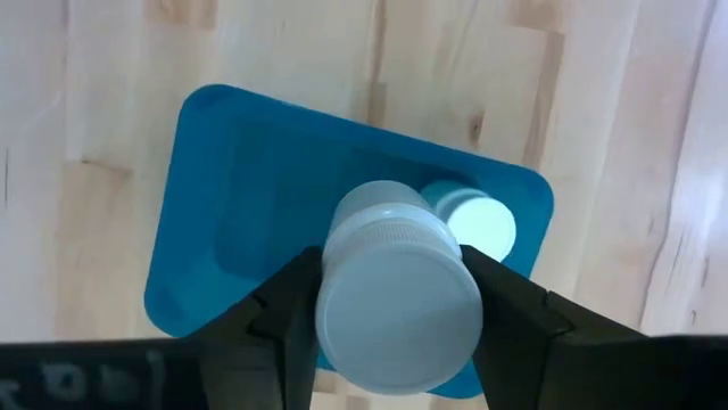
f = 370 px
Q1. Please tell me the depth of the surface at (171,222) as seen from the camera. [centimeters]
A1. 19.3

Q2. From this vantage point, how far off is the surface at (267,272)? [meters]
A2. 0.247

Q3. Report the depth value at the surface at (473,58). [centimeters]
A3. 23.0

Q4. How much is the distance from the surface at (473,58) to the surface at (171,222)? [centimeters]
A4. 20.1

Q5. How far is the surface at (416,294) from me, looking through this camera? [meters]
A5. 0.081

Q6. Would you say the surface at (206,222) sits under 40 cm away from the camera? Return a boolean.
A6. true

